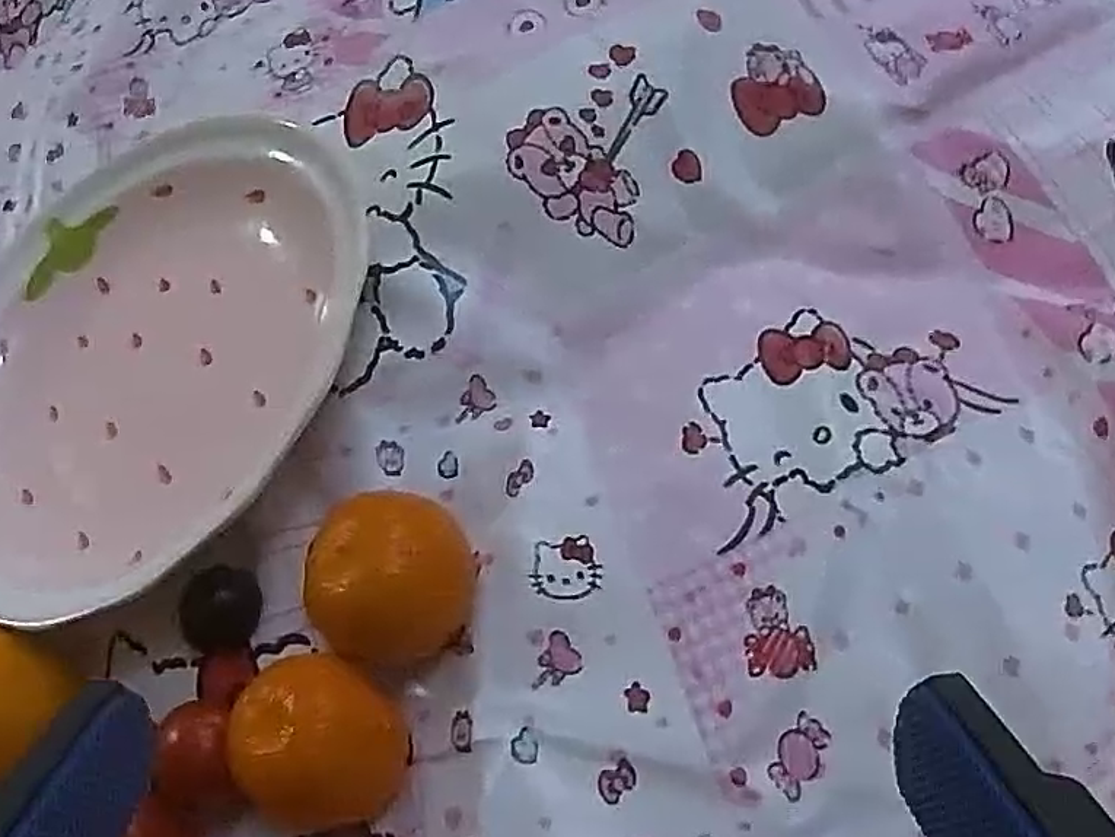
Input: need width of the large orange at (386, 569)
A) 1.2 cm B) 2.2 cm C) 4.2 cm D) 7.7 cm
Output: C) 4.2 cm
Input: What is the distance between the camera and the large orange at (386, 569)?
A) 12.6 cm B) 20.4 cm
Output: B) 20.4 cm
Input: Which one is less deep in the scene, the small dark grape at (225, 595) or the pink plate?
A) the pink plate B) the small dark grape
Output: B) the small dark grape
